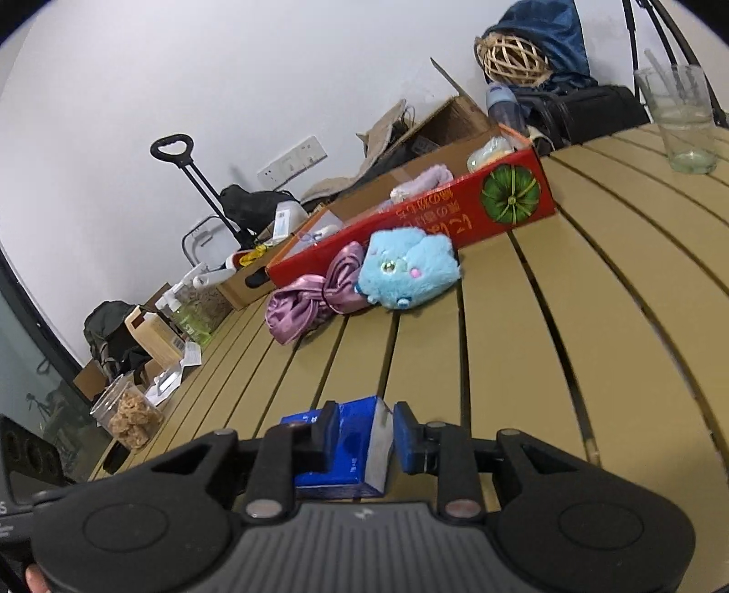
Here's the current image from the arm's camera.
Input: Depth estimate for the spot at (x=623, y=400), please.
Output: 12.0 cm
Input: Let me know the depth of the spot at (x=408, y=278).
Output: 27.0 cm
Input: Estimate how far from the lens the spot at (x=627, y=153) is.
Output: 28.4 cm
Input: How far does the spot at (x=612, y=177) lie from the point of view of this shot?
Output: 26.1 cm
Input: Work out how far the spot at (x=307, y=381) is from the camera's viewpoint.
Output: 28.9 cm
Input: At what distance from the camera does the spot at (x=355, y=445) appear?
Output: 14.7 cm
Input: What's the spatial distance between the spot at (x=542, y=283) and the spot at (x=612, y=177)?
Output: 19.3 cm
